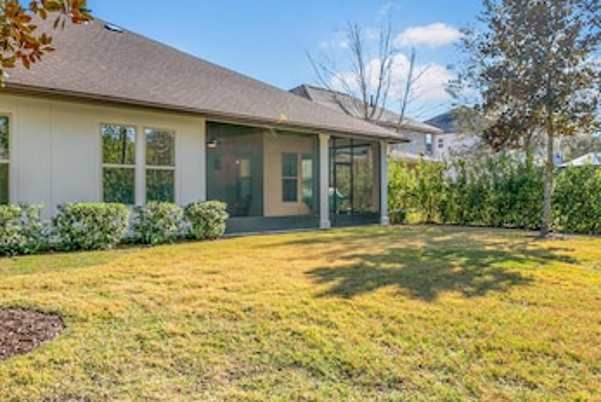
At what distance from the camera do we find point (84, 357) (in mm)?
3239

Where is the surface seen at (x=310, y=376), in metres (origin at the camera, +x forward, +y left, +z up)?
(3.35, -0.04, -1.18)

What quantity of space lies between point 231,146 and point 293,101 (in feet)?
10.3

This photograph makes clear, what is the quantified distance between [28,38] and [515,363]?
4546 millimetres

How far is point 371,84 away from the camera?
29506mm

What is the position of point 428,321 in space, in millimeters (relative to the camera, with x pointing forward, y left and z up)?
(4565, -1076, -1056)

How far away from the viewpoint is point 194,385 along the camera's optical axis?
306 cm

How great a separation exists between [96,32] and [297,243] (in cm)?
807

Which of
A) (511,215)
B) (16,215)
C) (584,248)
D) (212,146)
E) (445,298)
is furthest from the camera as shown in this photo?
(511,215)

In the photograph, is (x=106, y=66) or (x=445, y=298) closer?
(x=445, y=298)

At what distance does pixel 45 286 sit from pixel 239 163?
8574 millimetres

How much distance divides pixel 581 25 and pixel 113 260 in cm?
1043

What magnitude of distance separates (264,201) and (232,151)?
197 cm

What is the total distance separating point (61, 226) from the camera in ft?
25.7

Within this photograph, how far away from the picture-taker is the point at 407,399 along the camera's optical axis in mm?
3166

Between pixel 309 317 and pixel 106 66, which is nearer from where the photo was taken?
pixel 309 317

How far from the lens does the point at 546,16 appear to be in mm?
10931

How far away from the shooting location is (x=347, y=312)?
463 cm

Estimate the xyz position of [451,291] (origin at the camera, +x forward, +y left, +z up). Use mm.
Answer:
(5637, -1562, -975)

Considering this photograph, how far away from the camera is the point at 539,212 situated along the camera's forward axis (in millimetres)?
14231

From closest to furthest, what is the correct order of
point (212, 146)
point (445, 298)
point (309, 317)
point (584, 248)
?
1. point (309, 317)
2. point (445, 298)
3. point (584, 248)
4. point (212, 146)

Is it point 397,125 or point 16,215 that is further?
point 397,125

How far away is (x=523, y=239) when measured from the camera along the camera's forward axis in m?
11.4
